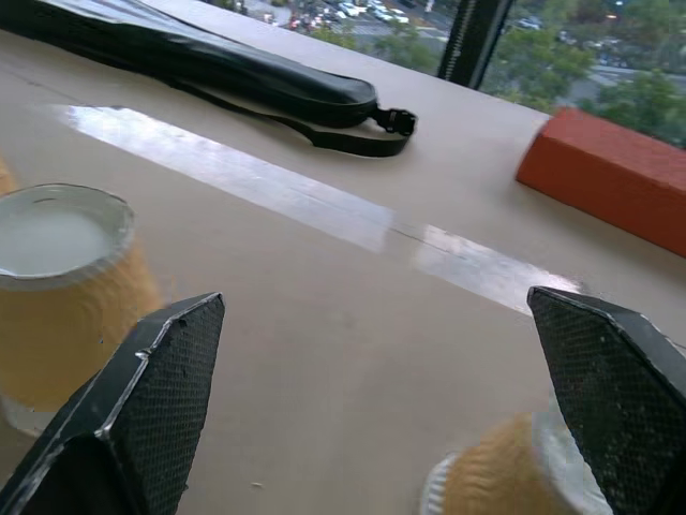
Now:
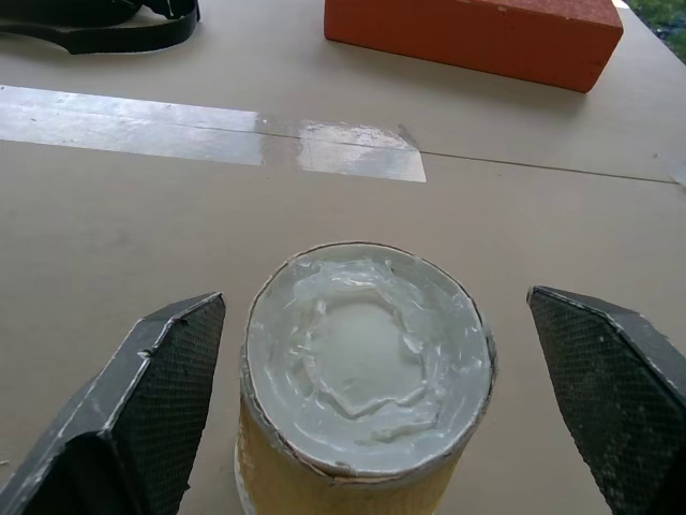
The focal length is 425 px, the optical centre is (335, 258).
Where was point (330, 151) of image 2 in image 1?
[510, 288]
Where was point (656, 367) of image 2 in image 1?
on the gripper
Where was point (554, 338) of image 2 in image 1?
on the gripper
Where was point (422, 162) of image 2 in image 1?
hidden
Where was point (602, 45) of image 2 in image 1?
out of view
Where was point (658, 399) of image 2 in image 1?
on the gripper
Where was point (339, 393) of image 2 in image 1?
out of view
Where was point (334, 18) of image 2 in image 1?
[527, 165]
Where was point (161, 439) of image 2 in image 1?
on the gripper
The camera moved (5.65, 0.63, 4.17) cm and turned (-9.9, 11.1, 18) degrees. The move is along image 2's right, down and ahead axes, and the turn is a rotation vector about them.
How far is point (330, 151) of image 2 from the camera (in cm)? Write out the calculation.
Match in image 1: (510, 288)
Lens distortion: small
Without the rotation = (510, 288) rotated by (9.9, -11.1, -18) degrees = (412, 175)
Shift in x = 412 - 330 = 82 px
Pixels from centre = 412 - 335 = 77 px
Depth = (focal length * move right - pixels from centre * move ahead) / shift = (425 * 5.65 - 77 * 4.17) / 82 = (2401.25 - 321.09) / 82 = 2080.16 / 82 = 25.4 cm
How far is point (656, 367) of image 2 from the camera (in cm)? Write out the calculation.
Match in image 1: it moves with the camera, so can't triangulate
Estimated depth: about 6.1 cm
